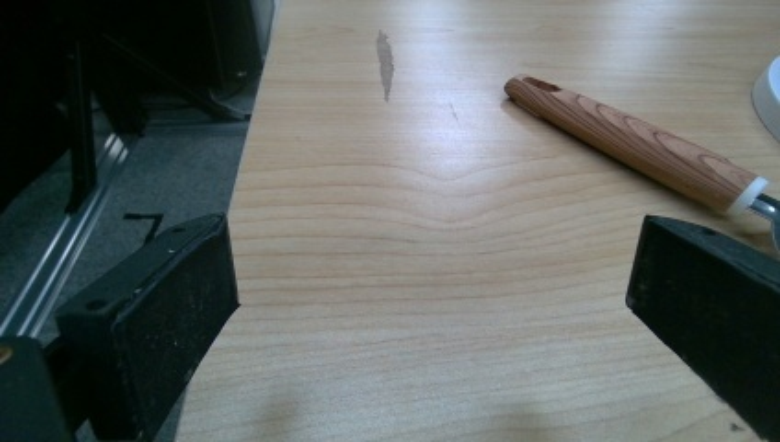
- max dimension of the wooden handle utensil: 12 cm
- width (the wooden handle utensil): 2 cm
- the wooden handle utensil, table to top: 2 cm
